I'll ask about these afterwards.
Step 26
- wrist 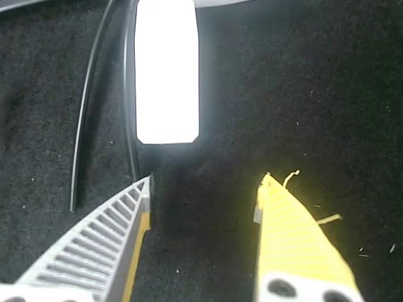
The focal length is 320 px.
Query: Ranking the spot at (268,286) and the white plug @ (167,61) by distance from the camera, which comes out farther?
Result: The white plug @ (167,61).
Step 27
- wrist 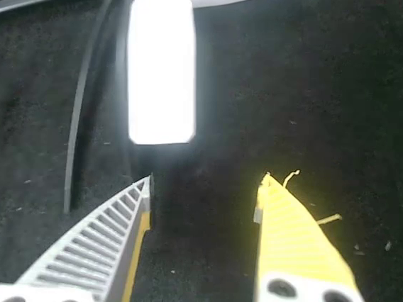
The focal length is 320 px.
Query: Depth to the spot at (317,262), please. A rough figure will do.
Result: 0.09 m.
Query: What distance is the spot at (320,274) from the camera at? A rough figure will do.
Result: 0.09 m.
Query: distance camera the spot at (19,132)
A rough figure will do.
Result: 0.13 m.
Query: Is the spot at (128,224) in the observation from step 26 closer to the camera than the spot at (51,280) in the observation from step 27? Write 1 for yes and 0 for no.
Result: 0
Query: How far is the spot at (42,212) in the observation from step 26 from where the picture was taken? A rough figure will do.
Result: 0.14 m.
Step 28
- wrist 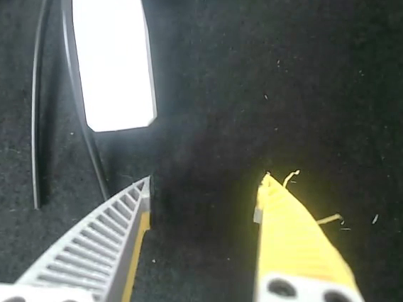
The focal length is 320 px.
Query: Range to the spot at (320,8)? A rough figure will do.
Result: 0.13 m.
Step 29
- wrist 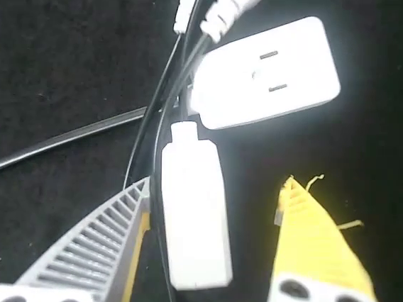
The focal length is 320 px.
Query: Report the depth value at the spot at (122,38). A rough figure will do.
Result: 0.14 m.
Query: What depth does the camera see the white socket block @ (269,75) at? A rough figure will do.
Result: 0.11 m.
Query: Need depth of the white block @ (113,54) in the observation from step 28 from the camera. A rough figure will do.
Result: 0.10 m.
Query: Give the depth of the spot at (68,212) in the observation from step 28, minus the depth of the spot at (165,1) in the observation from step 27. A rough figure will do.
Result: 0.03 m.
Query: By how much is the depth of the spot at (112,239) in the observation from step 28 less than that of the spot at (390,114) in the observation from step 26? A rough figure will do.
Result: 0.04 m.
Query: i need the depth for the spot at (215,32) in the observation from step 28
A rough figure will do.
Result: 0.13 m.
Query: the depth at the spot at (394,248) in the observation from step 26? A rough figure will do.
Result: 0.15 m.
